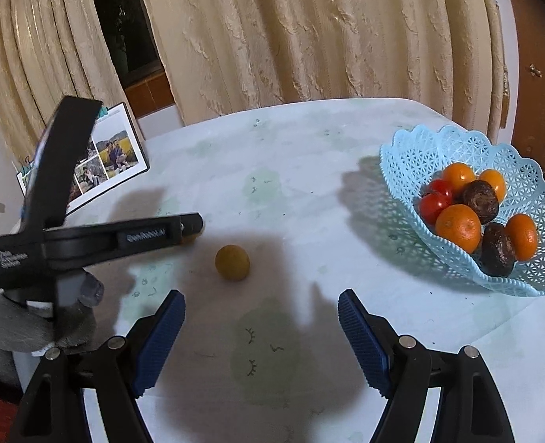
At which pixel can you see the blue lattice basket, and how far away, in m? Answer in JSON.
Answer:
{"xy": [420, 161], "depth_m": 0.212}

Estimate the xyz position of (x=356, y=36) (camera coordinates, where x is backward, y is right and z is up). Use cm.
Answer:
(-47.3, 22.7, 48.7)

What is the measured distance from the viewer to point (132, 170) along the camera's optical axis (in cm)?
38.7

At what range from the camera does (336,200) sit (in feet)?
0.757

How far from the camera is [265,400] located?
0.110m

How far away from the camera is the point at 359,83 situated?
56.5 cm

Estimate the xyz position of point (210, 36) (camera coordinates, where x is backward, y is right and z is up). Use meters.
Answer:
(-0.501, -0.158, 0.502)

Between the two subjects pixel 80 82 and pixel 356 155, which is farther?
pixel 80 82

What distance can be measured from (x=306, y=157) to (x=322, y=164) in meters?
0.029

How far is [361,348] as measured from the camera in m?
0.083

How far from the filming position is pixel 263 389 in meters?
0.115

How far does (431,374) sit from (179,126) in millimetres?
863

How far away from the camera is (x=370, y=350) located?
0.075m

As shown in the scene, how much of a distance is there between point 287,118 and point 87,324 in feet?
1.450

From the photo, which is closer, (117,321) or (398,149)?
(117,321)

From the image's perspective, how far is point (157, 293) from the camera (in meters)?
0.183

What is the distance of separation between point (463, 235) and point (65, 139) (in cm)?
25.3

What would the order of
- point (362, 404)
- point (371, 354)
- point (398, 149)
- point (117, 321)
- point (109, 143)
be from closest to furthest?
point (371, 354), point (362, 404), point (117, 321), point (398, 149), point (109, 143)
